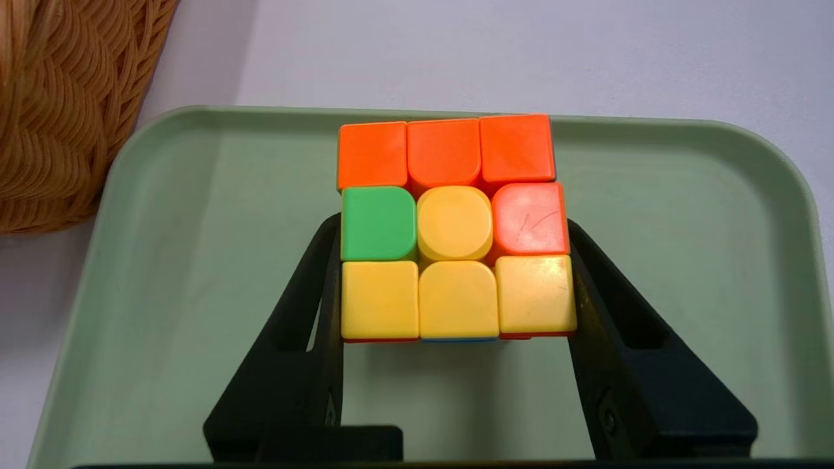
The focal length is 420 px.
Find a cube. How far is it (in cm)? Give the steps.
Position in the image: (455, 223)
Opposite edges: (453, 185), (455, 260)
Apparent size = √((455 − 453)² + (260 − 185)²) = 75 px
True size ≈ 1.9 cm
Depth = focal length × true size / apparent size = 420 × 1.9 / 75 = 10.6 cm
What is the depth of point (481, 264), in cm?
10.6
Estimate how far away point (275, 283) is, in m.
0.168
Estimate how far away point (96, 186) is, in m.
0.174
